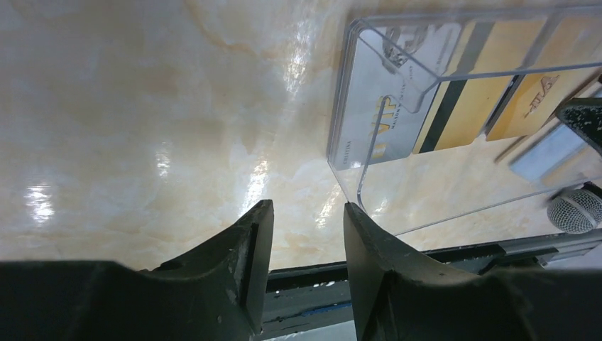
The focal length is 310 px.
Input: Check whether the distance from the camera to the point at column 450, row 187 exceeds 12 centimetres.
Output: yes
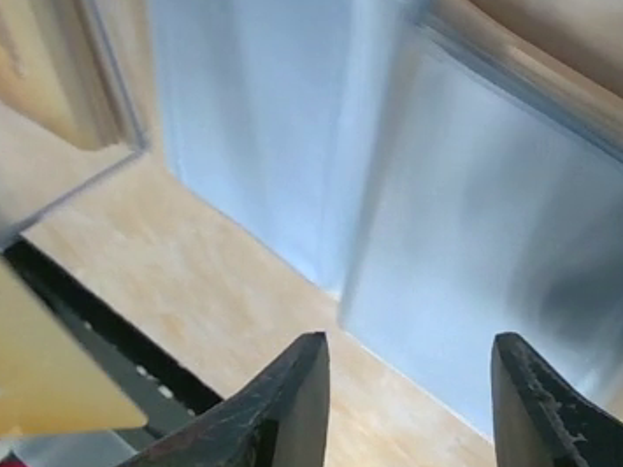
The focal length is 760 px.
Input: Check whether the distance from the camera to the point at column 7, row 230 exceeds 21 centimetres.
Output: yes
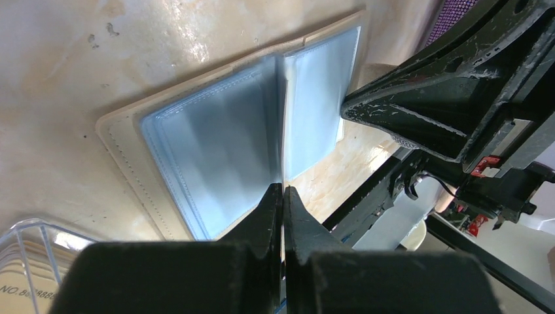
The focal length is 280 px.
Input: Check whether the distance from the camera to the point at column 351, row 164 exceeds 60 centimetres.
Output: no
